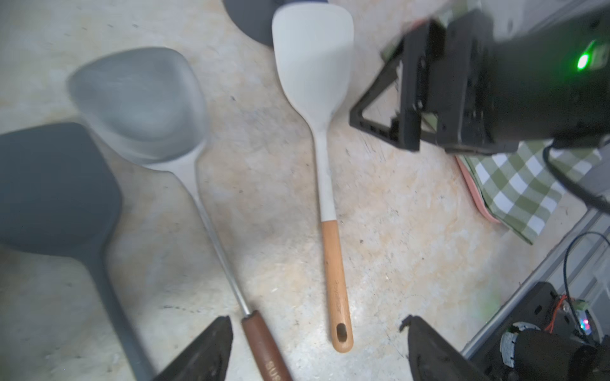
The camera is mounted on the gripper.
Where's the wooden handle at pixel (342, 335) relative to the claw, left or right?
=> right
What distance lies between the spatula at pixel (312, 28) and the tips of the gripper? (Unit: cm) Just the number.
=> 28.3
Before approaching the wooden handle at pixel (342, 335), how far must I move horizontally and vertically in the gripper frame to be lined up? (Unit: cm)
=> right by 2.9, down by 11.9
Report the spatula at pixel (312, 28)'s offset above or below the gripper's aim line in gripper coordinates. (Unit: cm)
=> up by 14.5
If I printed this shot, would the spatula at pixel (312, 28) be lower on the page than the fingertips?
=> no
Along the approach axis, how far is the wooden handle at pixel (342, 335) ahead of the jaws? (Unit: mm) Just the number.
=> 72
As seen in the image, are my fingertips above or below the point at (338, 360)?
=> above
